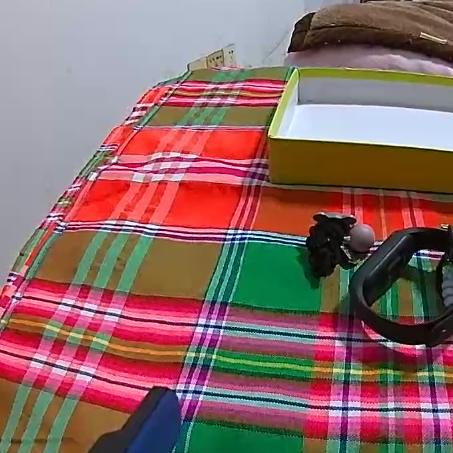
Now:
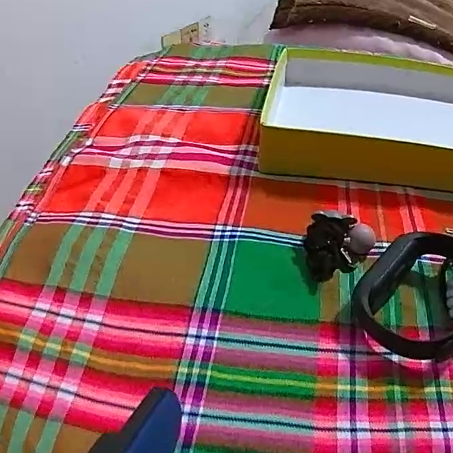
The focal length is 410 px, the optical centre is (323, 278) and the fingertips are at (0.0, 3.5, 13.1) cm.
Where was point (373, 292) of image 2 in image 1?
[367, 283]
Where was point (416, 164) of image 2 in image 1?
[421, 168]
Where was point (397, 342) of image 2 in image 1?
[390, 328]
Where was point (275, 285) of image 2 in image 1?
[280, 281]
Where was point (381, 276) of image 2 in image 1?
[375, 268]
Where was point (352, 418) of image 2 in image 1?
[345, 398]
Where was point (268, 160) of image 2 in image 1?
[277, 171]
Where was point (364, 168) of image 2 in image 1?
[370, 175]
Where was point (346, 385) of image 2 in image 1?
[341, 368]
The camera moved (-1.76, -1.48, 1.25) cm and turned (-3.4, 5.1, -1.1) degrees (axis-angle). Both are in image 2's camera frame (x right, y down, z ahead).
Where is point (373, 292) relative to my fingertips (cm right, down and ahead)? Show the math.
Match in image 1: (367, 283)
Lens distortion: small
Without the rotation = (367, 283) rotated by (3.4, -5.1, 1.1) degrees = (330, 259)
Disparity in x = 330 - 373 = -43 px
Pixels from centre = 330 - 323 = 7 px
Depth = (focal length · move right - pixels from centre · move ahead) / disparity = (410 · (-1.76) - 7 · 1.25) / (-43) = (-721.6 - 8.75) / (-43) = -730.35 / (-43) = 17.0 cm
Right of the camera = (x - centre x) · depth / focal length = (373 - 323) · 17.0 / 410 = 2.1 cm
Down from the camera = (y - centre y) · depth / focal length = (292 - 278) · 17.0 / 410 = 0.6 cm
From the fingertips = (right, down, depth) - fingertips = (2.1, 0.6, 17.0) - (0.0, 3.5, 13.1) = (2.1, -2.9, 3.9) cm
Between the fingers? no
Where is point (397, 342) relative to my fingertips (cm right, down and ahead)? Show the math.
Match in image 1: (390, 328)
Lens distortion: small
Without the rotation = (390, 328) rotated by (3.4, -5.1, 1.1) degrees = (352, 304)
Disparity in x = 352 - 397 = -45 px
Pixels from centre = 352 - 323 = 29 px
Depth = (focal length · move right - pixels from centre · move ahead) / disparity = (410 · (-1.76) - 29 · 1.25) / (-45) = (-721.6 - 36.25) / (-45) = -757.85 / (-45) = 16.8 cm
Right of the camera = (x - centre x) · depth / focal length = (397 - 323) · 16.8 / 410 = 3.0 cm
Down from the camera = (y - centre y) · depth / focal length = (342 - 278) · 16.8 / 410 = 2.6 cm
From the fingertips = (right, down, depth) - fingertips = (3.0, 2.6, 16.8) - (0.0, 3.5, 13.1) = (3.0, -0.9, 3.7) cm
Between the fingers? no
